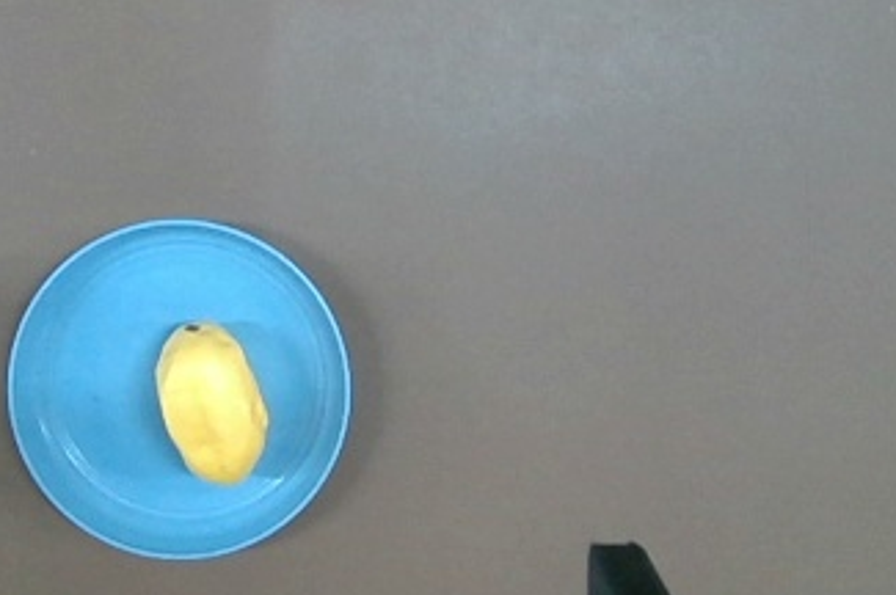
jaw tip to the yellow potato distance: 417 millimeters
